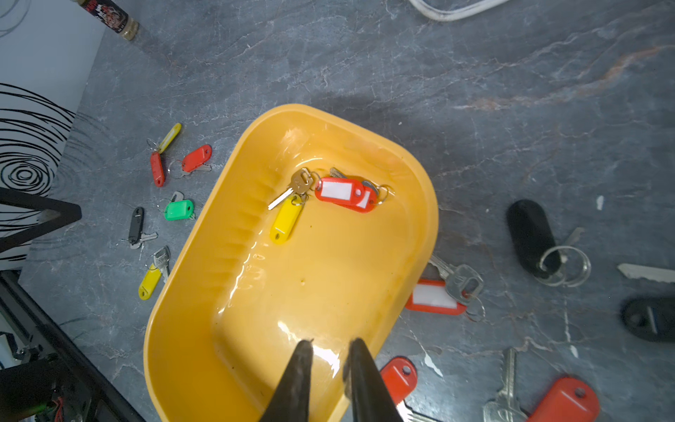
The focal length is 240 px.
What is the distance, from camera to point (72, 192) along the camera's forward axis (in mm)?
420

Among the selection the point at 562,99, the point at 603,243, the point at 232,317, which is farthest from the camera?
the point at 232,317

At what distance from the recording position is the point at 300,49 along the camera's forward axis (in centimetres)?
27.2

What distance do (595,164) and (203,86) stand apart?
0.413 m

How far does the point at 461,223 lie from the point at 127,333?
0.409 m

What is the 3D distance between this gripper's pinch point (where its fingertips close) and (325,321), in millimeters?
119

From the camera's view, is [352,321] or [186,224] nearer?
[352,321]

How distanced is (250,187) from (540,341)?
24.3 cm

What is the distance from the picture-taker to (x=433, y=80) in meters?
0.208

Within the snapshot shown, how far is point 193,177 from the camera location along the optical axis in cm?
30.6

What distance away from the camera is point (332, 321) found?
204 millimetres

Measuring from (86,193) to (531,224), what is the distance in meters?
0.602

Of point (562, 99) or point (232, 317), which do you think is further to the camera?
point (232, 317)

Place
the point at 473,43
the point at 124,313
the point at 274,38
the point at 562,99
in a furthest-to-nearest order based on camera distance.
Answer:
the point at 124,313, the point at 274,38, the point at 473,43, the point at 562,99

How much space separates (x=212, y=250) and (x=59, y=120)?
536 millimetres

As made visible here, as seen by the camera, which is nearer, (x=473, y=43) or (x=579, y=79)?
(x=579, y=79)

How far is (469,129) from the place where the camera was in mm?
191

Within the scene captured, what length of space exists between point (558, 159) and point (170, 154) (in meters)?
0.420

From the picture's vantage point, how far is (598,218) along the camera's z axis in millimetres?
153

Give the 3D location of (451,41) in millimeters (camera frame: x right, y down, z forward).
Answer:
(107, -138, 208)

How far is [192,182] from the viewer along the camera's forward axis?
305 millimetres

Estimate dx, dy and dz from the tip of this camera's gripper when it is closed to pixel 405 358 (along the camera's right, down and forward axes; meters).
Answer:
(0.057, 0.056, 0.087)

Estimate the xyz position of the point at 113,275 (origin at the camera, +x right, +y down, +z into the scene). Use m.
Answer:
(-0.309, 0.088, 0.336)

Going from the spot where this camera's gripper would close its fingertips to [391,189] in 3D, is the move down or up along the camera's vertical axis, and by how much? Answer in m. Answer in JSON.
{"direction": "up", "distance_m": 0.067}

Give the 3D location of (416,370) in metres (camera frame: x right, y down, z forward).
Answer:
(0.065, 0.113, 0.178)

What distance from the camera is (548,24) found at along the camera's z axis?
0.595 feet

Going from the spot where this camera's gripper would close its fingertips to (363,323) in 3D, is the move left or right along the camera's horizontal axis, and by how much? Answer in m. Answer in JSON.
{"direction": "right", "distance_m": 0.027}
